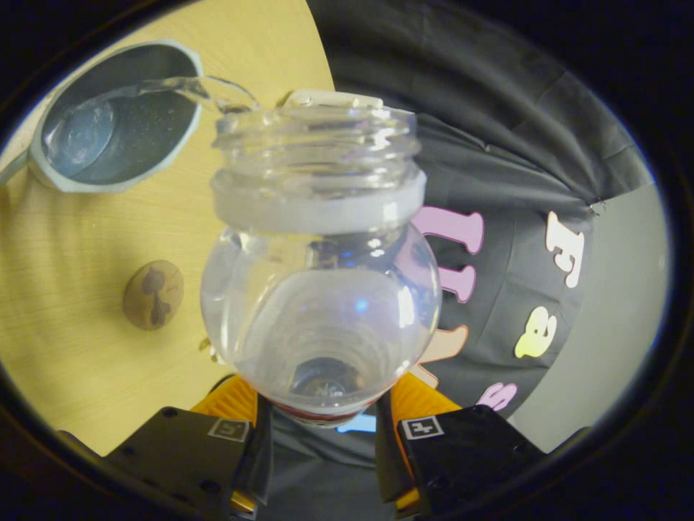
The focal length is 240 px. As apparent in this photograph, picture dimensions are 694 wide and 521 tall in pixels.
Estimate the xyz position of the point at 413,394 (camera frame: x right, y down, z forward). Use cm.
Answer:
(3.3, 7.1, 9.1)

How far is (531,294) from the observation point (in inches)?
28.09

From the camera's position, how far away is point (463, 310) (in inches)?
27.86

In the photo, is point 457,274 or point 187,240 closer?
point 187,240

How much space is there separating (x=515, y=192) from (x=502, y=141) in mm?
248

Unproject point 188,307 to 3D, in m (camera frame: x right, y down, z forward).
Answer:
(-0.219, 0.073, 0.270)

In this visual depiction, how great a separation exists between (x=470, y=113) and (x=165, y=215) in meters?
0.959

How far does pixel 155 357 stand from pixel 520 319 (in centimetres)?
105.8

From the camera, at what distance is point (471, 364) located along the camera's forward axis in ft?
2.309

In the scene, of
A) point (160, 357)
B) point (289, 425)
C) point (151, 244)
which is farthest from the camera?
point (289, 425)

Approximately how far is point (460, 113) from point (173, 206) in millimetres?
933

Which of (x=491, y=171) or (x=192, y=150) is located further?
(x=491, y=171)

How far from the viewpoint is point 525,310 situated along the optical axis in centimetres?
71.0

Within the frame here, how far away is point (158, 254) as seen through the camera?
0.204 m

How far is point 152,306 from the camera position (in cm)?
20.4

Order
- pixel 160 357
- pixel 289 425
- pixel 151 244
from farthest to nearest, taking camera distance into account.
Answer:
pixel 289 425 → pixel 160 357 → pixel 151 244

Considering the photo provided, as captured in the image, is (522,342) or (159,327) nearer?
(159,327)

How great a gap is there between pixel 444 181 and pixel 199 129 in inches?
29.92

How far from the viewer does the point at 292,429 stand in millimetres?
692

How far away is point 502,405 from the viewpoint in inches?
27.59

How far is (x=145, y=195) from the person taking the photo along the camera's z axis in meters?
0.164

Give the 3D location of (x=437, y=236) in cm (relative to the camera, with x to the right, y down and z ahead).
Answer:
(29.1, -8.8, 72.5)
